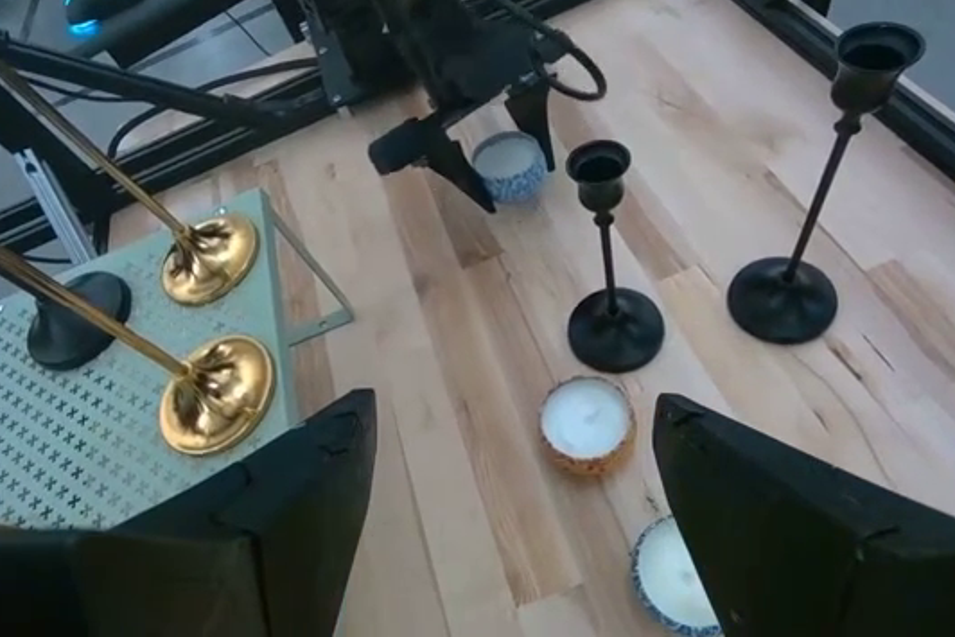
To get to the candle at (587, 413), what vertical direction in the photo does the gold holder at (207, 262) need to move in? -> down
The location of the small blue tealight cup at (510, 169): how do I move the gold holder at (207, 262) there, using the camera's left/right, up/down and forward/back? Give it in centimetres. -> right: 19.3, up: 9.2, forward: 14.4
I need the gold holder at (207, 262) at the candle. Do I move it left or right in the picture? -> right
